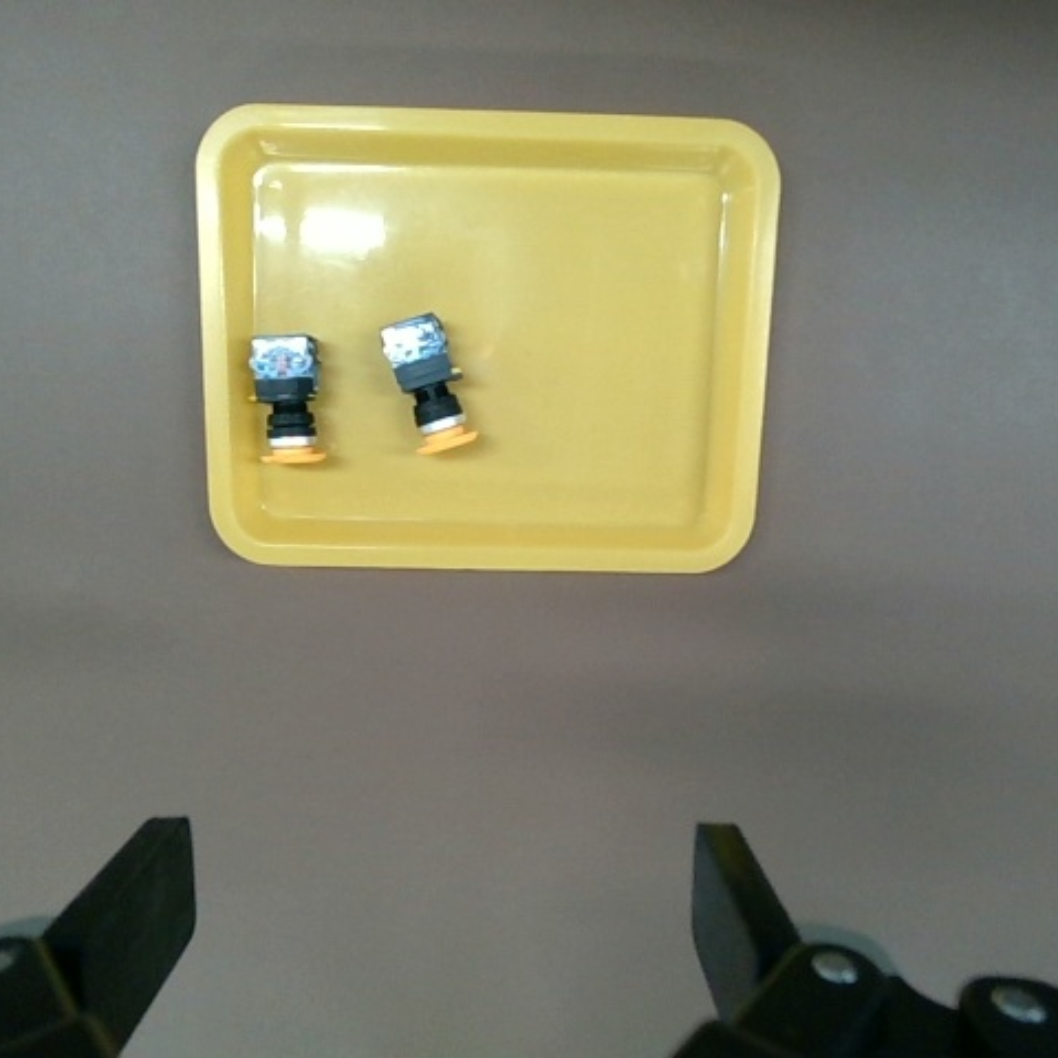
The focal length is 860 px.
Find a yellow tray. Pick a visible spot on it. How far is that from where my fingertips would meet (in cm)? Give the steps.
Where the fingertips would meet: pixel (452, 843), depth ≈ 16.4 cm
Yellow tray: pixel (635, 331), depth ≈ 52.8 cm
Forward = object depth - fingertip depth = 52.8 - 16.4 = 36.4 cm
Right of the fingertips ≈ 9.0 cm
Down from the fingertips ≈ -18.4 cm
Straight-line distance = sqrt(forward^2 + right^2 + down^2) = sqrt(36.4^2 + 9.0^2 + (-18.4)^2) = 41.8 cm
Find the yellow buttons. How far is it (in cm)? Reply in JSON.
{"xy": [289, 397], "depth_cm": 50.2}
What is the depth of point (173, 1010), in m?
0.609
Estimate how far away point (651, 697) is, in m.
0.571
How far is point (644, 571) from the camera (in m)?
0.536
